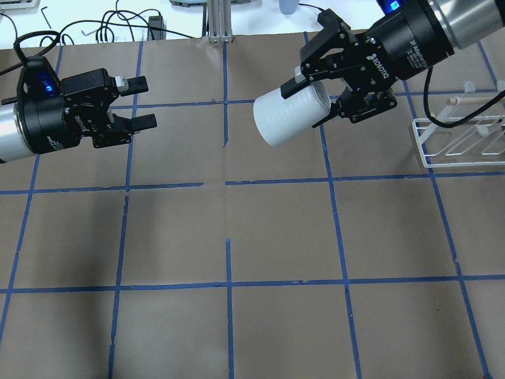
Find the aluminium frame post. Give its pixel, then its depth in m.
(219, 11), 0.968 m
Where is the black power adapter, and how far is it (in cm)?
(157, 21), 121.7 cm
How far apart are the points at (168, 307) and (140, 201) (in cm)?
25.4
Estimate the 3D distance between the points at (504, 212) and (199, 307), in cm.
71.0
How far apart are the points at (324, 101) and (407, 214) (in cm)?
48.5
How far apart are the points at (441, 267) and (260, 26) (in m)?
0.88
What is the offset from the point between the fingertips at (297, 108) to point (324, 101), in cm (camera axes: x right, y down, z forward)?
3.3, -0.6, -1.3
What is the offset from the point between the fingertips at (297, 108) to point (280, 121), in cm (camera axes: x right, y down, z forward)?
-2.6, 2.1, -2.0
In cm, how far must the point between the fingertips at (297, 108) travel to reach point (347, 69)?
8.8
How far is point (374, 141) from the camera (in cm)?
90.6
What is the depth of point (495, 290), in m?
0.75
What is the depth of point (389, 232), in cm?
81.2
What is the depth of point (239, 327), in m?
0.75
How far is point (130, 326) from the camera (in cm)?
76.6
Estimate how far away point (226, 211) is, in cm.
85.7
